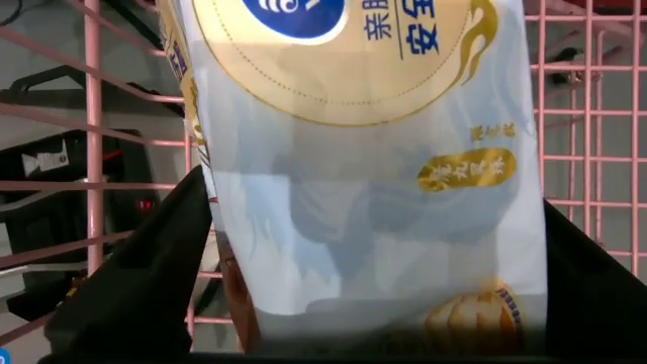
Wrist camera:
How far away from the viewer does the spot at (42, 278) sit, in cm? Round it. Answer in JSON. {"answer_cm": 72}
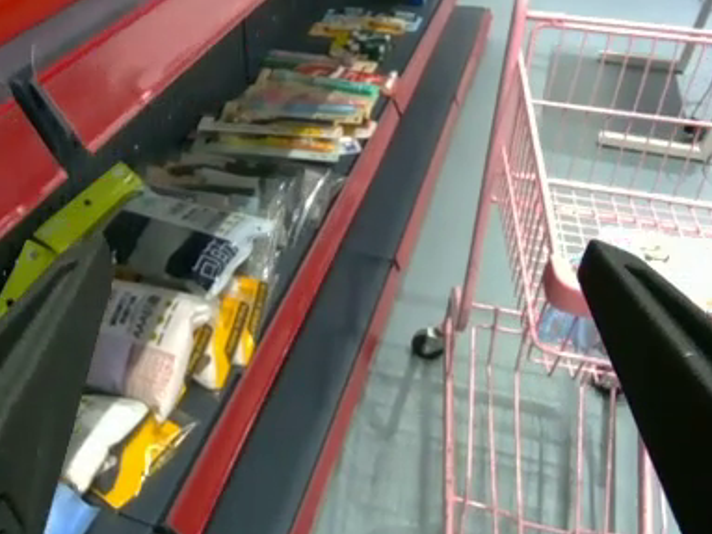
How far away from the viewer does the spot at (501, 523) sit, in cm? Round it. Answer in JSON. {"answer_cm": 106}
